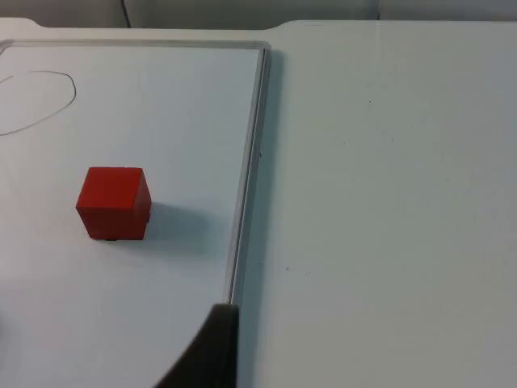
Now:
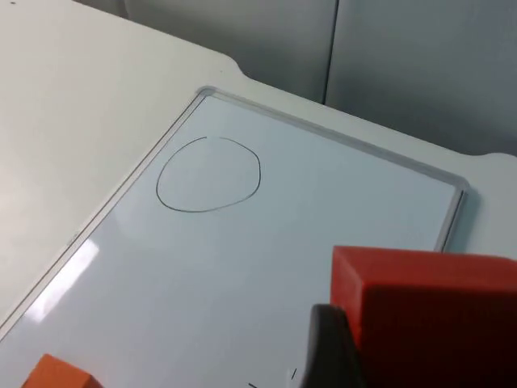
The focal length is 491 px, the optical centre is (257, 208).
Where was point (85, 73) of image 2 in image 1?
out of view
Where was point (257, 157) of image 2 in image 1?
[69, 76]
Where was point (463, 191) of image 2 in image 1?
[265, 49]
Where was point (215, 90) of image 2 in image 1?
[13, 41]
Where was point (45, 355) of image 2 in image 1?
out of view
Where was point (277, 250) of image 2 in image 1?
[108, 137]
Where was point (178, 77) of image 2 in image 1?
out of view
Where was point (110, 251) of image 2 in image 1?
out of view
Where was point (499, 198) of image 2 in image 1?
[298, 49]
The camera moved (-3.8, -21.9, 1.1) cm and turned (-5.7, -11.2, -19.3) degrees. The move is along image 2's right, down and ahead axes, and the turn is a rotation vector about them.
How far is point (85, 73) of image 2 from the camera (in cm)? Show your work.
In image 1: out of view, so can't triangulate
Depth by eye ≈ 75.2 cm
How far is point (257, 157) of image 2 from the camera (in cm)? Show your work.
In image 1: (69, 76)
Lens distortion: small
Corrected for the turn = (69, 76) rotated by (5.7, 11.2, 19.3) degrees = (227, -9)
Parallax in y = -9 - 157 = -166 px
Pixels from centre = -9 - 208 = -217 px
Depth = (focal length · move down - pixels from centre · move ahead) / parallax = (491 · (-21.9) - (-217) · 1.1) / (-166) = (-10752.9 - (-238.7)) / (-166) = -10514.2 / (-166) = 63.3 cm
